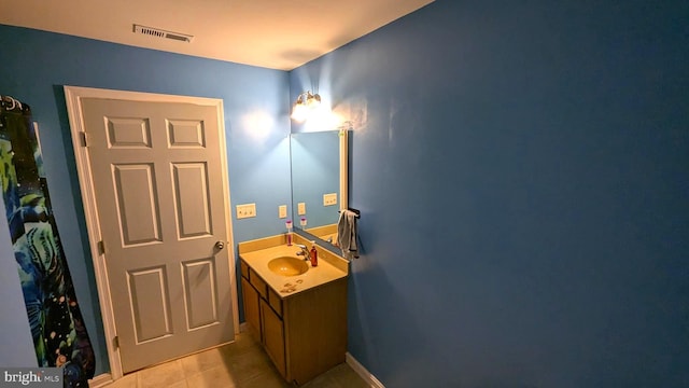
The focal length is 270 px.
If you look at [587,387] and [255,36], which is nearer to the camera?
[587,387]

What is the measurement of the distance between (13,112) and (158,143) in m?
0.78

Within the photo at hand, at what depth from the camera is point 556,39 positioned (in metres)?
0.93

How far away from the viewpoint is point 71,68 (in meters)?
1.72

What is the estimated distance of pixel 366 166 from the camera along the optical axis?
1820mm

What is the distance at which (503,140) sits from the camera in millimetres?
1106

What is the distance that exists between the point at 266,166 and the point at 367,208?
116 cm

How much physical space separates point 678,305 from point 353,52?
1834 mm

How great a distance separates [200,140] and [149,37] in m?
0.73

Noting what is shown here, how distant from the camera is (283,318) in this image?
1.83 m

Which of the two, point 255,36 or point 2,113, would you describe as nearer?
point 2,113

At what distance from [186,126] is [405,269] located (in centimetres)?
191

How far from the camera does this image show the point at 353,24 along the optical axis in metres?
1.55

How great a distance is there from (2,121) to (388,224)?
1856 millimetres

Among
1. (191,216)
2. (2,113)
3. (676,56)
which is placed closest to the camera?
(676,56)

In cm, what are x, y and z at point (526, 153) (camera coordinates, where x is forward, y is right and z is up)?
(104, 70, 15)

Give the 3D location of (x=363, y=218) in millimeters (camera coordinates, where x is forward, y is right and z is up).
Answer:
(1904, 132, -170)

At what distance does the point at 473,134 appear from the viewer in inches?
47.4

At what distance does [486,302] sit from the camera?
1.23 meters

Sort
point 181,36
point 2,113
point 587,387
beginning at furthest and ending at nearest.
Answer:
point 181,36 → point 2,113 → point 587,387

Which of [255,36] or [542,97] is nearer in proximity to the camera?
[542,97]

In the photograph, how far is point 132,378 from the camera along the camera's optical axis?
2057 mm

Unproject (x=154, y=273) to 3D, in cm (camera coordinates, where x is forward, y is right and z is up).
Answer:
(211, -148, -62)
